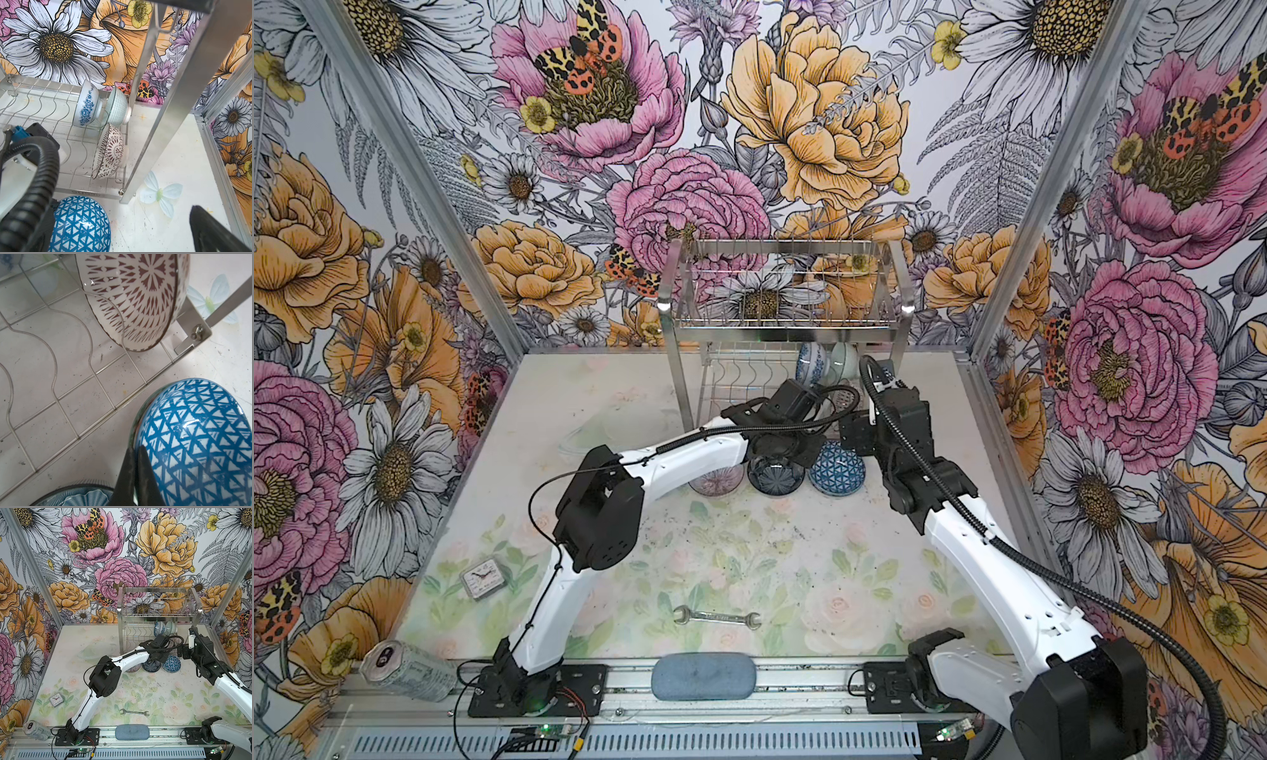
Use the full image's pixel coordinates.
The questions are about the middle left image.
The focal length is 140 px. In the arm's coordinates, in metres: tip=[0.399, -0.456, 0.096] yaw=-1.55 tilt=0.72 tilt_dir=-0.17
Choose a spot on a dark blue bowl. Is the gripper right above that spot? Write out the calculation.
Dark blue bowl: at (80, 496)
Going straight down, the gripper lands at: (125, 438)
Error right in the image: about -0.044 m
Error up in the image: about -0.043 m
Image right, in the arm's axes = (cos(yaw), sin(yaw)) = (cos(-1.55), sin(-1.55)) = (0.021, -1.000)
Image up, in the arm's axes = (-sin(yaw), cos(yaw)) = (1.000, 0.021)
Move = error right * image right + error up * image up = -0.044 * (0.021, -1.000) + (-0.043) * (1.000, 0.021) = (-0.044, 0.043) m
New position = tip + move = (0.399, -0.456) + (-0.044, 0.043) = (0.355, -0.413) m
Distance to move = sqrt((-0.044)^2 + 0.043^2) = 0.062 m
Lined up (within 0.02 m)? 0.062 >= 0.02, so no
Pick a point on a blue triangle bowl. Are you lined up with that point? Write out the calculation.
Blue triangle bowl: at (197, 439)
Going straight down, the gripper lands at: (125, 438)
Error right in the image: about 0.073 m
Error up in the image: about 0.000 m
Image right, in the arm's axes = (cos(yaw), sin(yaw)) = (cos(-1.55), sin(-1.55)) = (0.021, -1.000)
Image up, in the arm's axes = (-sin(yaw), cos(yaw)) = (1.000, 0.021)
Move = error right * image right + error up * image up = 0.073 * (0.021, -1.000) + 0.000 * (1.000, 0.021) = (0.002, -0.073) m
New position = tip + move = (0.399, -0.456) + (0.002, -0.073) = (0.401, -0.529) m
Distance to move = sqrt(0.002^2 + (-0.073)^2) = 0.073 m
Lined up (within 0.02 m)? 0.073 >= 0.02, so no
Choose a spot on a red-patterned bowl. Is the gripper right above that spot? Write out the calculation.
Red-patterned bowl: at (136, 297)
Going straight down, the gripper lands at: (125, 438)
Error right in the image: about 0.007 m
Error up in the image: about 0.141 m
Image right, in the arm's axes = (cos(yaw), sin(yaw)) = (cos(-1.55), sin(-1.55)) = (0.021, -1.000)
Image up, in the arm's axes = (-sin(yaw), cos(yaw)) = (1.000, 0.021)
Move = error right * image right + error up * image up = 0.007 * (0.021, -1.000) + 0.141 * (1.000, 0.021) = (0.141, -0.004) m
New position = tip + move = (0.399, -0.456) + (0.141, -0.004) = (0.540, -0.460) m
Distance to move = sqrt(0.141^2 + (-0.004)^2) = 0.141 m
Lined up (within 0.02 m)? 0.141 >= 0.02, so no
